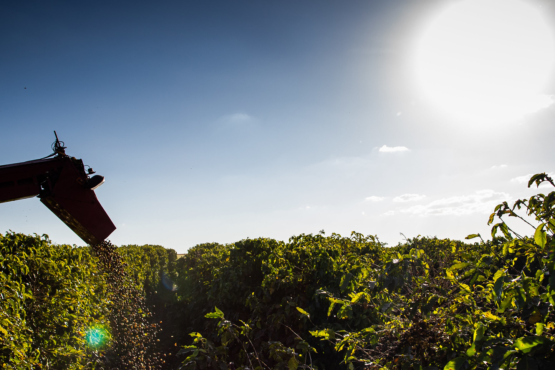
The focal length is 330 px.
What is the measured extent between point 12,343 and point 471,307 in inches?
158

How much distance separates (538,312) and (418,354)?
0.83 metres

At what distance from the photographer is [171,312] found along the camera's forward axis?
13653 mm

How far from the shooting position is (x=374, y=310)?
3.55 m

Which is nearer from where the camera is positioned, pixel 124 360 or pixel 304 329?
pixel 304 329

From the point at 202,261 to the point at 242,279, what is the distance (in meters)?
4.96

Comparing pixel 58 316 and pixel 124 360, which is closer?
pixel 58 316

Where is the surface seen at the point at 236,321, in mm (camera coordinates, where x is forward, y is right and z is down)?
(8114, -1000, 3344)

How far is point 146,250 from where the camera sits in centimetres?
2348

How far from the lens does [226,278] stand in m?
9.21

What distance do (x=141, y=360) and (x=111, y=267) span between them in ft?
7.65

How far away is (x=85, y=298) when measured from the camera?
22.5 ft

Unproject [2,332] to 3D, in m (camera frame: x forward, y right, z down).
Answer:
(3.01, -2.41, 1.31)

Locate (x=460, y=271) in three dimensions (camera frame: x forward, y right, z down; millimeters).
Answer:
(4059, 2300, 1095)

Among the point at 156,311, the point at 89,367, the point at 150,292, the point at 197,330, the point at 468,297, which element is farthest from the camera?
the point at 150,292

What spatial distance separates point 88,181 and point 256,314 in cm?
403

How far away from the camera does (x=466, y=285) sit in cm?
209

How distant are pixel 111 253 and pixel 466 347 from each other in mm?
4496

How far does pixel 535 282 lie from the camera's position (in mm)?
1666

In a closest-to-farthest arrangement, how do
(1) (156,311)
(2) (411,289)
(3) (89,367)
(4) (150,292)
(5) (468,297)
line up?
(5) (468,297)
(2) (411,289)
(3) (89,367)
(1) (156,311)
(4) (150,292)

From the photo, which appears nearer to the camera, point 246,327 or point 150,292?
point 246,327

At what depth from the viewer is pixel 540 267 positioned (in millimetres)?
2168

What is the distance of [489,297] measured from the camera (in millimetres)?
2059
